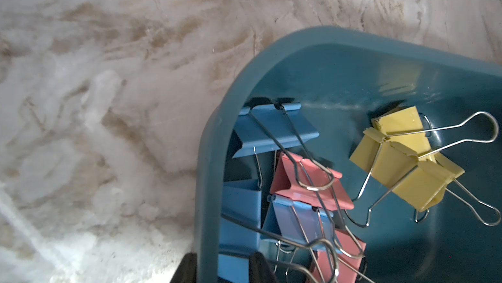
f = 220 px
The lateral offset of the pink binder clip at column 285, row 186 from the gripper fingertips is thirty-four millimetres to the right.
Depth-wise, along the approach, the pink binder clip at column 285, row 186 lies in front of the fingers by thirty-eight millimetres.
